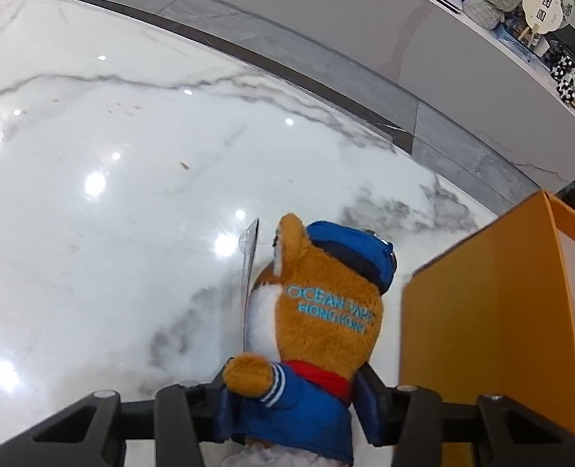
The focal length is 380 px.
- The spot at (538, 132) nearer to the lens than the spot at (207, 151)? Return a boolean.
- False
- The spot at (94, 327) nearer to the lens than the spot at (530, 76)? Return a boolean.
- True
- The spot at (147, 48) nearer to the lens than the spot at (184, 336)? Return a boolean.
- False
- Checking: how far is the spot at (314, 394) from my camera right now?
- Around 4 inches
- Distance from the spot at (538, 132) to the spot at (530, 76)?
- Around 8 inches
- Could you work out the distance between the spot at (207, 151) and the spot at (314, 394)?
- Around 7 inches
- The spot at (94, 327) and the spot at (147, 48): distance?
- Around 8 inches
